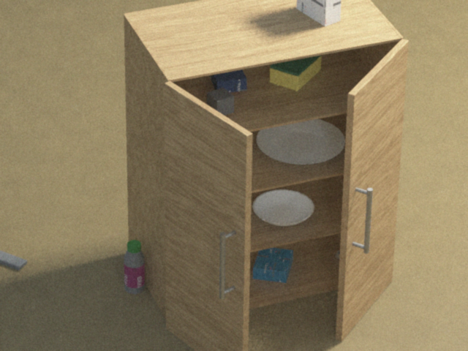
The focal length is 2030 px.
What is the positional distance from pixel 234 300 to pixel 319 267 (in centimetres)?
46.2

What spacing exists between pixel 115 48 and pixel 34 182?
0.628m

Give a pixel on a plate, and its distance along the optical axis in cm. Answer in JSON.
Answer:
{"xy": [302, 142], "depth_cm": 420.3}

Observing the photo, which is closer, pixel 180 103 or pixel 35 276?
pixel 180 103

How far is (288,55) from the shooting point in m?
3.929

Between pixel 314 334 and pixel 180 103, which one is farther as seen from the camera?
pixel 314 334

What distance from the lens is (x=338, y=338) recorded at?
413.1 centimetres

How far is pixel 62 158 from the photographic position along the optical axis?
4.692 meters

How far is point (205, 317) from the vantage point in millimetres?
4023

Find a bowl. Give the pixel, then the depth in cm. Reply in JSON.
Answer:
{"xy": [283, 207], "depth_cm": 426.2}

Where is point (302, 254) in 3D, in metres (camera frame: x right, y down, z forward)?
(0.147, 0.170, 4.379)

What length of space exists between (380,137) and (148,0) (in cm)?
147.8

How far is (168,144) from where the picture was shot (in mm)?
3901

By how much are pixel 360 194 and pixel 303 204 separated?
29.0cm

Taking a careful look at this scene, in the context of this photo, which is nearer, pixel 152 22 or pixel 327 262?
pixel 152 22

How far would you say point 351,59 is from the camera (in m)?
4.207

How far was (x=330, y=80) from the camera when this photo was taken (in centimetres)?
413.4

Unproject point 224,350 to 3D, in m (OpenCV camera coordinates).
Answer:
(-0.018, 0.346, 4.012)

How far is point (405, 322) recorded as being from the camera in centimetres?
419.3
